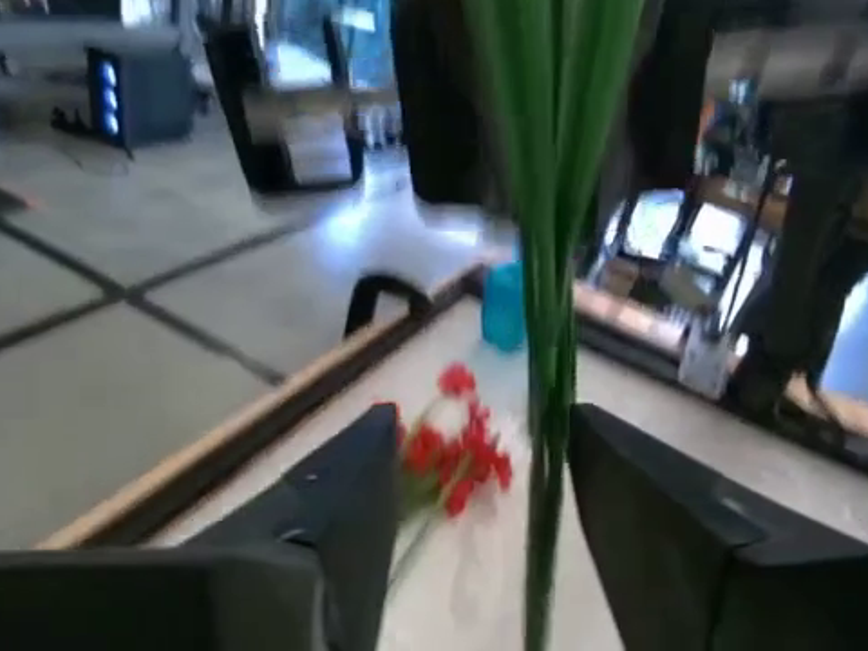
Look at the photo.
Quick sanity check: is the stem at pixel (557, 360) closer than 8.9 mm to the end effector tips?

nope

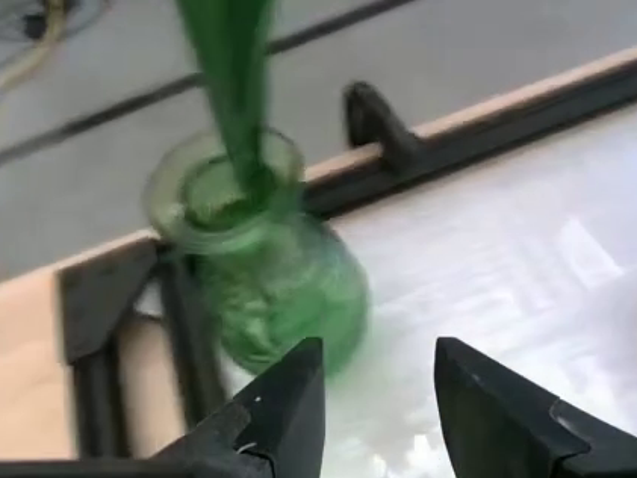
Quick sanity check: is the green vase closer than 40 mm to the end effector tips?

nope

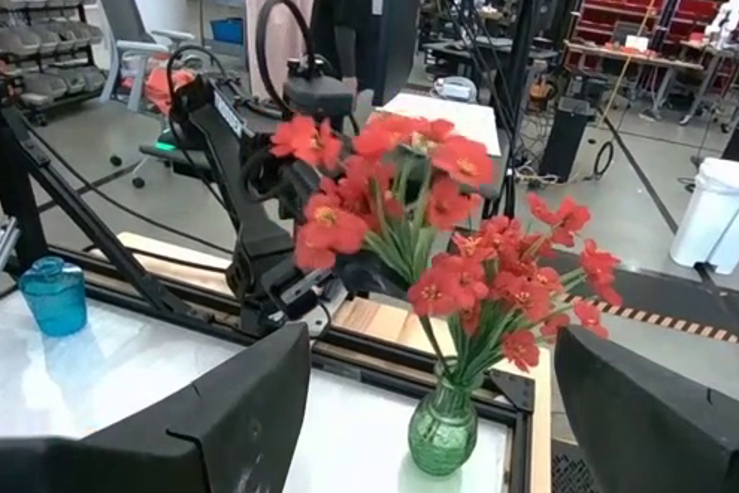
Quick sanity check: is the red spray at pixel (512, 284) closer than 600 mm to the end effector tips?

yep

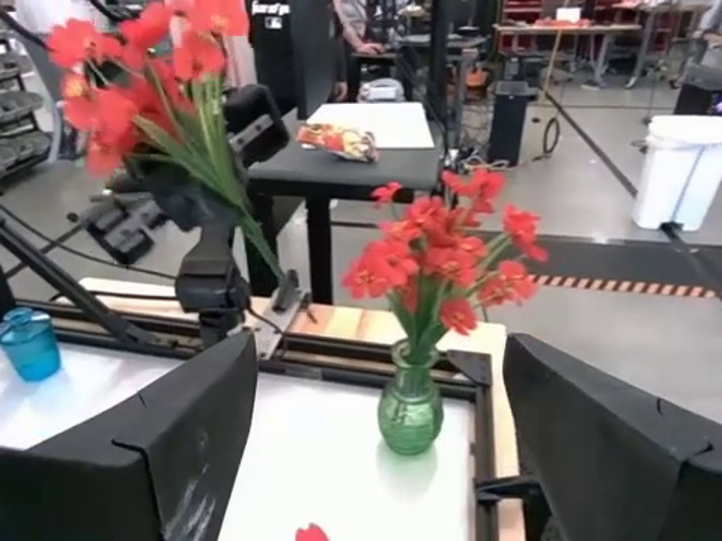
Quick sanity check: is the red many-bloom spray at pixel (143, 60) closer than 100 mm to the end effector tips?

nope

